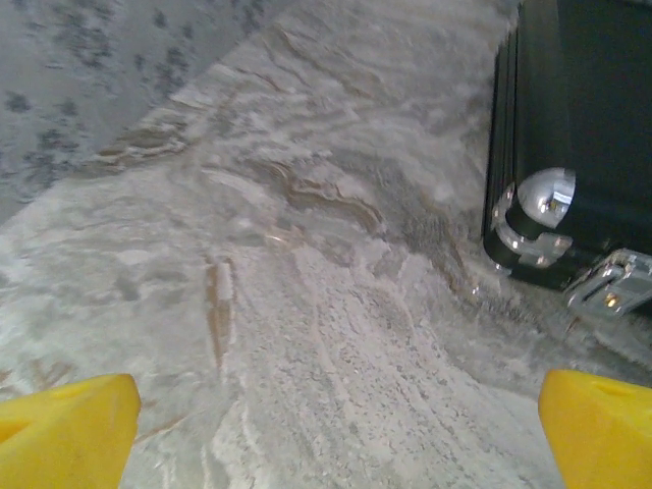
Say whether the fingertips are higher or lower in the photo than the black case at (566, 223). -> lower
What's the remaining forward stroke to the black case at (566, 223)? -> 7.4 cm
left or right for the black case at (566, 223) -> right
